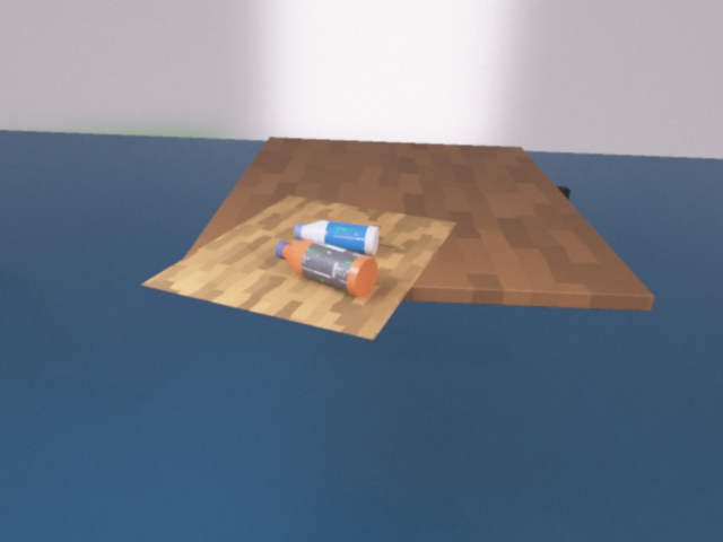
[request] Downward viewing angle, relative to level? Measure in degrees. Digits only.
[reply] 25
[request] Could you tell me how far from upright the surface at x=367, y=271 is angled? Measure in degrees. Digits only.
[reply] 0
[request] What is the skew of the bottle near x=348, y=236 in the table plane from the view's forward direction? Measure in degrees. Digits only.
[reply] 78
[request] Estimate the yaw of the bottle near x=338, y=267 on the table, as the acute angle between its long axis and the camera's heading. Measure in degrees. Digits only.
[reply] 56
